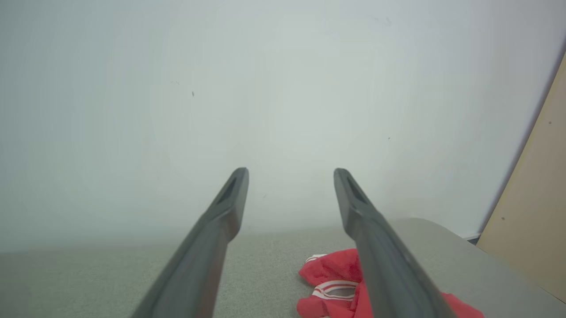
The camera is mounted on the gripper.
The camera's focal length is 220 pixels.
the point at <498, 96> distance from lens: 69.5 centimetres
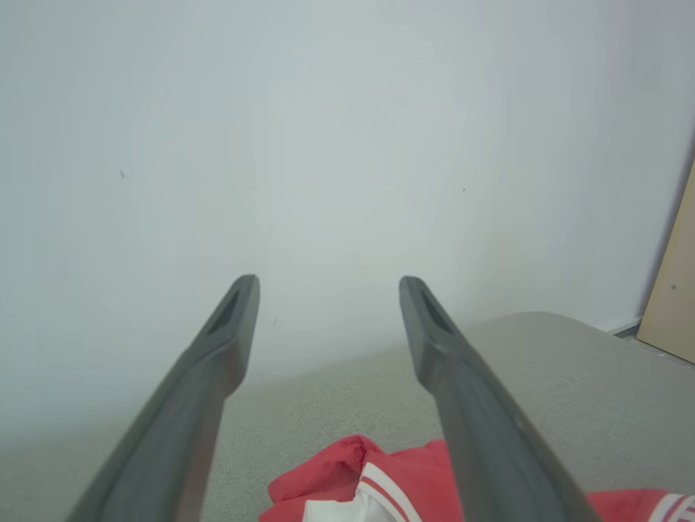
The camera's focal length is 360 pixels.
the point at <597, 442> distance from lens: 37.4 centimetres
